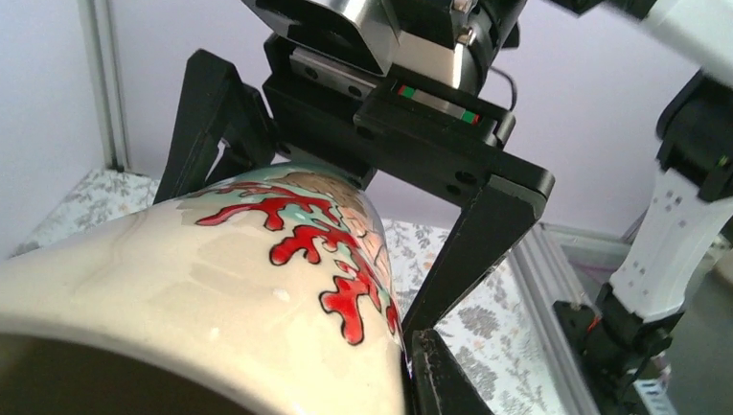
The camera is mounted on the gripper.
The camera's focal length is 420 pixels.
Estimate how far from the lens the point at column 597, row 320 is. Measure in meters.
around 0.617 meters
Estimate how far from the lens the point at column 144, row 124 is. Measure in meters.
around 0.687 meters
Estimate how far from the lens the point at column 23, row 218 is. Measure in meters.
around 0.528 meters
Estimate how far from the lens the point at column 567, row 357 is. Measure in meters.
around 0.581 meters
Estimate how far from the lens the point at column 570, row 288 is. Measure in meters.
around 0.702 meters
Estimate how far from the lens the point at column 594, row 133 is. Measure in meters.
around 0.720 meters
